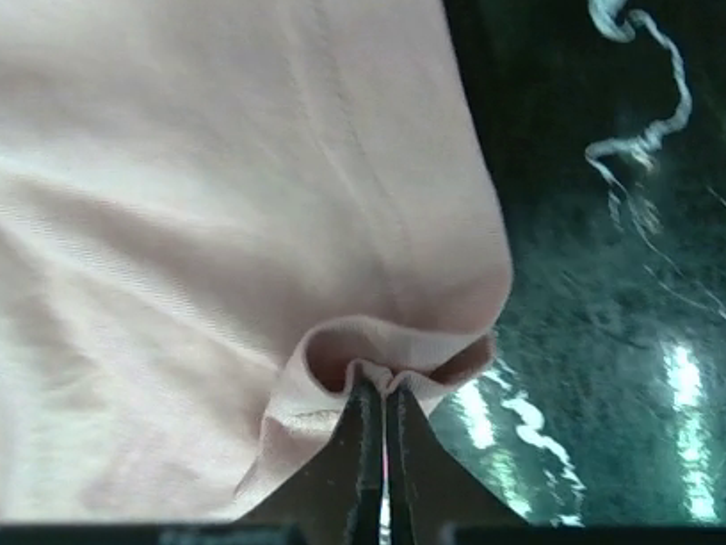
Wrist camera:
How far from the camera would you say point [326, 371] is in cm? Roughly is fine. Reply in plain English.
Point [326, 371] lies at roughly 14 cm from the camera.
Point [298, 143] and point [162, 376]: distance in cm? Roughly is fine. Reply in plain English.
The distance from point [298, 143] to point [162, 376] is 7 cm.
closest to cam between point [360, 31] and point [162, 376]? Reply in plain English.
Looking at point [360, 31] and point [162, 376], what sits nearer the lens is point [360, 31].
Work out how far point [436, 91] is from the camera's viewpoint. (in cm) Roughly is fine. Reply in plain English.
Point [436, 91] is at a depth of 12 cm.
Can you tell how far point [490, 184] is from the camera in cm? Roughly is fine. Reply in plain English.
In camera coordinates, point [490, 184] has a depth of 13 cm.
Could you estimate how far point [301, 262] is from the camera in cm? Roughly is fine. Reply in plain English.
From where the picture was taken, point [301, 262] is about 14 cm away.
the depth at point [298, 143] in cm? Roughly is fine. Reply in plain English.
Point [298, 143] lies at roughly 13 cm from the camera.
